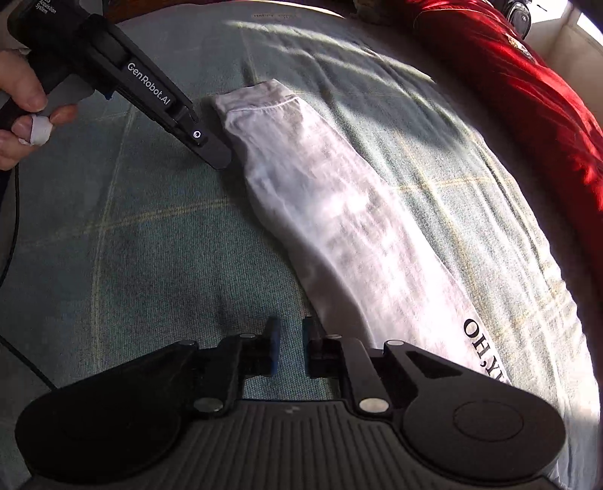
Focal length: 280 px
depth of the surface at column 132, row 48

8.4 cm.

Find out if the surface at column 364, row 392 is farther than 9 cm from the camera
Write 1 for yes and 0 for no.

0

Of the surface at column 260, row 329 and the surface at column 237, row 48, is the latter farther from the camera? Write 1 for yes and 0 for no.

1

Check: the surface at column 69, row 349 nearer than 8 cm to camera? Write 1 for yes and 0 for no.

0

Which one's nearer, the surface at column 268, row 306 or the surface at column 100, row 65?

The surface at column 100, row 65.

